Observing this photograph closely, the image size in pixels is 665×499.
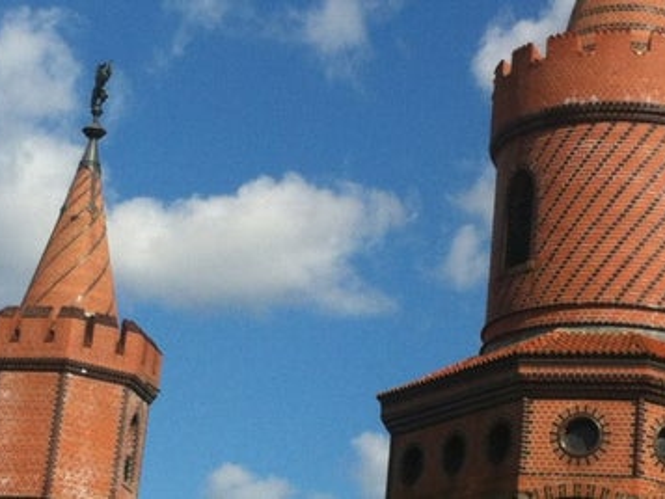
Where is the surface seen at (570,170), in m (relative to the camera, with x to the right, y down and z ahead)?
(3.17, -1.05, 24.35)

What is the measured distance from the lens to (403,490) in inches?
940

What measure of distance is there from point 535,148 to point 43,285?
31.4ft

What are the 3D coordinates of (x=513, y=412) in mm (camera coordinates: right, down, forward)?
(2202, 1987, 22351)

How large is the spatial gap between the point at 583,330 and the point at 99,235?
10.7m

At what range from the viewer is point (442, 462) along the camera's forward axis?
23.3 m

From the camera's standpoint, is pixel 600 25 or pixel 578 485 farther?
pixel 600 25

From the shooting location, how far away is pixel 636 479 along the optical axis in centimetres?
2144

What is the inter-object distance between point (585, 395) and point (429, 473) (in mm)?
2587

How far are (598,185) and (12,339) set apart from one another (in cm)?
1060

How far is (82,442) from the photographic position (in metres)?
29.2

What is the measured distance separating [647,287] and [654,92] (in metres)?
2.79

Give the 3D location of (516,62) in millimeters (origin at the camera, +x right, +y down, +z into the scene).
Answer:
(2588, -2628, 25732)

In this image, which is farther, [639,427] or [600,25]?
[600,25]

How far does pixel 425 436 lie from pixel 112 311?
8623 millimetres

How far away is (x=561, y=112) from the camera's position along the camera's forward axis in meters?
24.7

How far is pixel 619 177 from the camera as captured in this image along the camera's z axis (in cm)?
2404

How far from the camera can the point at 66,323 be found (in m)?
29.6

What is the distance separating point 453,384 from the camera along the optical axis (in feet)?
76.6

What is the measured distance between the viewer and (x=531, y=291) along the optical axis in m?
24.0
